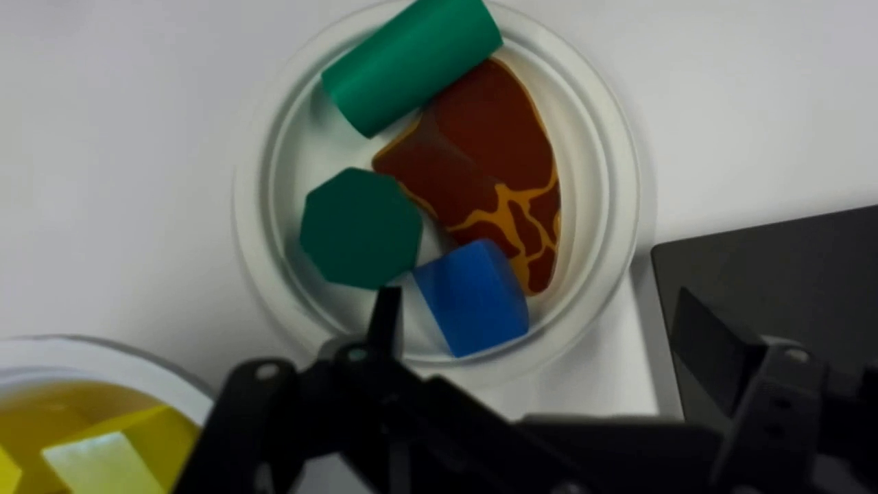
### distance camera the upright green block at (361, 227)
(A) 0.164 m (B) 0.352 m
A

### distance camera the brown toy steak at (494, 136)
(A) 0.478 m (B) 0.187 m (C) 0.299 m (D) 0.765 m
B

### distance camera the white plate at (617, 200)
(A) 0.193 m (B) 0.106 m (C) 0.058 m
A

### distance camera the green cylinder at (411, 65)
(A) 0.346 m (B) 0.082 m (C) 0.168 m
C

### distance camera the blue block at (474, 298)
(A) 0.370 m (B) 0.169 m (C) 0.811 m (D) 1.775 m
B

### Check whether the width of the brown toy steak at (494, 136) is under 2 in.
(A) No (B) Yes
A

